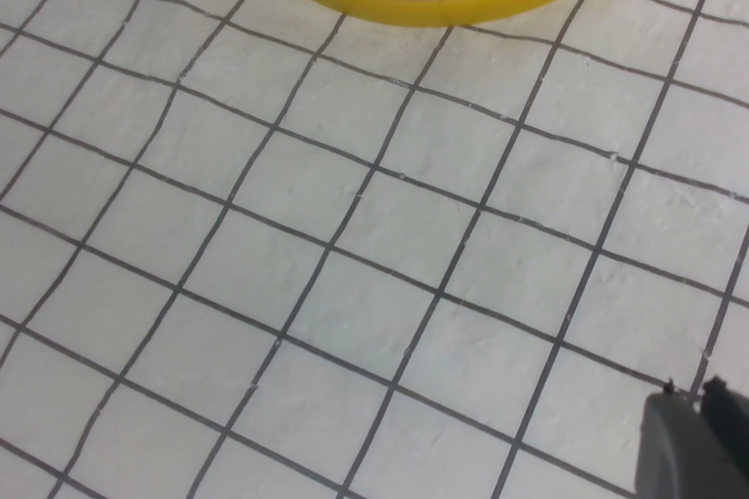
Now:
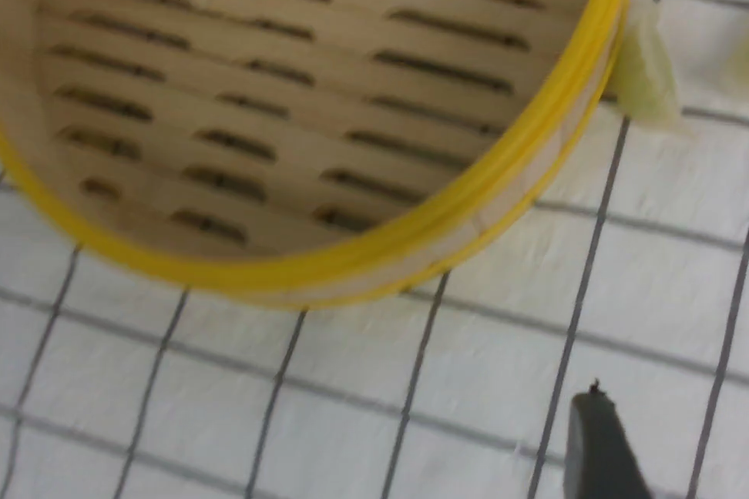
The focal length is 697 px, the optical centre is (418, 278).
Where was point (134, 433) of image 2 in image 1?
[280, 112]
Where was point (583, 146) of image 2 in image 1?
out of view
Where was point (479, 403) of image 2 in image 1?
[585, 122]
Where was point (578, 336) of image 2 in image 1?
[674, 82]
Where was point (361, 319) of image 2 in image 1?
[493, 55]
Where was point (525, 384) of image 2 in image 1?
[625, 113]
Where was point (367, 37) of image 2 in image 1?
out of view
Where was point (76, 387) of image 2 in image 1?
[233, 75]
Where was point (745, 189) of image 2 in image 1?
out of view
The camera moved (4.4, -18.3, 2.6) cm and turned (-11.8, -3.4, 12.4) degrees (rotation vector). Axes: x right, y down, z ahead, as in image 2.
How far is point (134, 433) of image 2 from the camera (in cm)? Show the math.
In image 1: (280, 112)
Lens distortion: small
Corrected for the turn = (280, 112) rotated by (11.8, 3.4, -12.4) degrees = (264, -13)
Shift in y = -13 − 433 = -446 px
Pixels from centre = -13 − 278 = -291 px
Depth = (focal length × move down − pixels from centre × move ahead) ÷ shift = (697 × (-18.3) − (-291) × 2.6) ÷ (-446) = (-12755.1 − (-756.6)) ÷ (-446) = -11998.5 ÷ (-446) = 26.9 cm
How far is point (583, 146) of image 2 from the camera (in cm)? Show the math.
In image 1: out of view, so can't triangulate
Depth ≈ 24.9 cm
